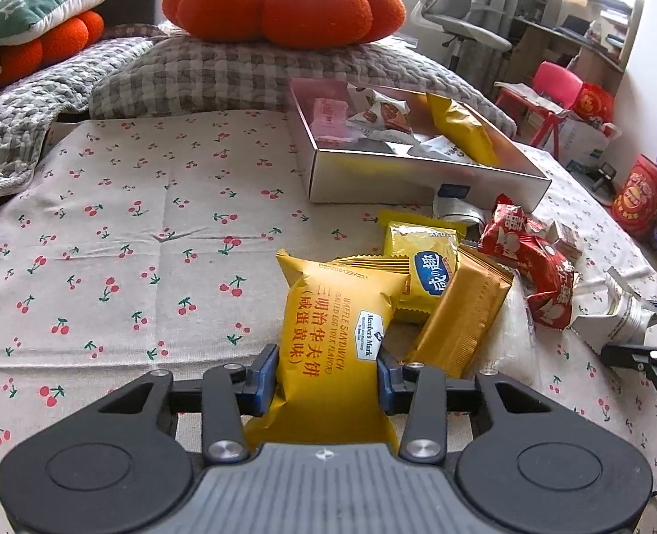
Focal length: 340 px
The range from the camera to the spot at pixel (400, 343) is 18.6 cm.
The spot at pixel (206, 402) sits 7.6 cm from the camera.
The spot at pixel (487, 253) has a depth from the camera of 22.8 cm.
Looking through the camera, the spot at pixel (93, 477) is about 4.1 cm away.
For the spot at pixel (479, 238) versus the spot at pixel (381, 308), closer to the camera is the spot at pixel (381, 308).
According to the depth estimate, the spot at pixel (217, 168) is 27.9 cm from the camera.
